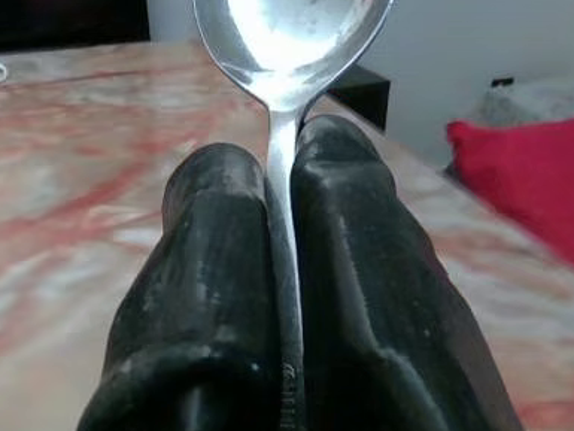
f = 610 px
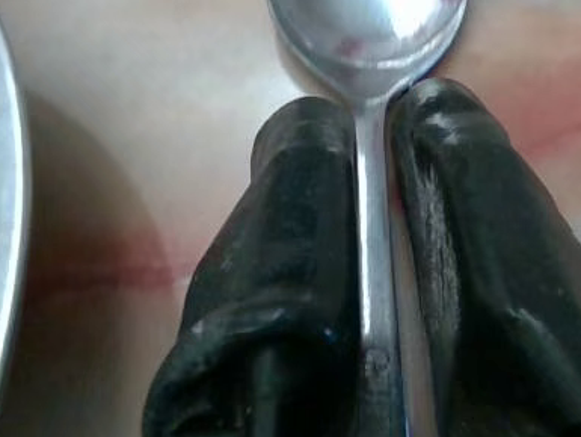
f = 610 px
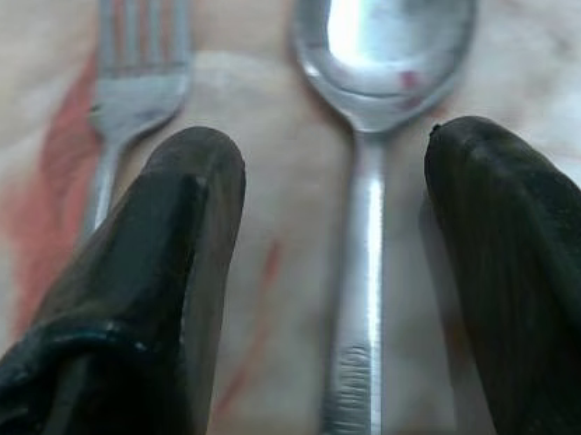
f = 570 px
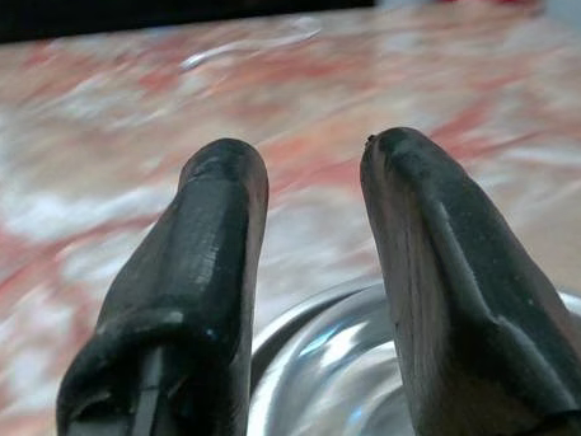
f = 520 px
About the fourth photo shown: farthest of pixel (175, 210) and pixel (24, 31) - Pixel (24, 31)
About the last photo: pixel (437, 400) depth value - 63mm
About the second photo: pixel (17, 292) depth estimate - 66mm
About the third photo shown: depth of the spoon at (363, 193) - 103mm
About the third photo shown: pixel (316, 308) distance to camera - 97mm
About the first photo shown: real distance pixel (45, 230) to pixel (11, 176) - 99mm
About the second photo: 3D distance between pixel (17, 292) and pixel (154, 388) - 17mm
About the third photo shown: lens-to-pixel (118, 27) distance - 132mm
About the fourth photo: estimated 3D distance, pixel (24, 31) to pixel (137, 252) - 1043mm
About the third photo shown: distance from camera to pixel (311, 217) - 106mm
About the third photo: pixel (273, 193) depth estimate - 110mm
